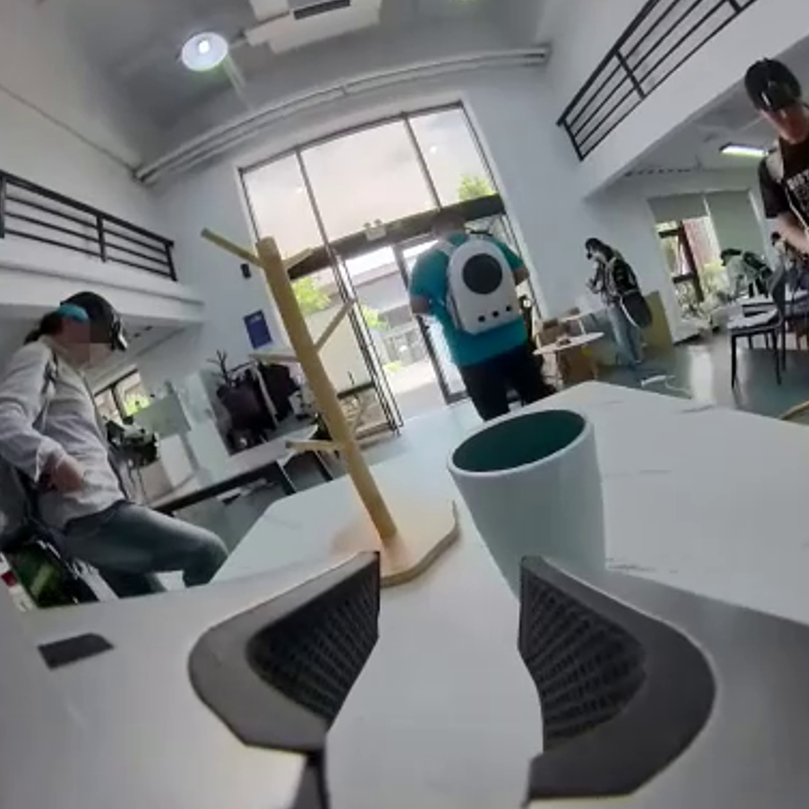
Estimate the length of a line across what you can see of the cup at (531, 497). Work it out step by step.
Physical size ≈ 6.4 cm
Edge pixels: (472, 514), (598, 480)
Size in pixels = √((598 - 472)² + (514 - 480)²) = 131 px
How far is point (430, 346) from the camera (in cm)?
433.7
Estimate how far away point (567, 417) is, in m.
0.155
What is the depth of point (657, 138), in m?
2.502
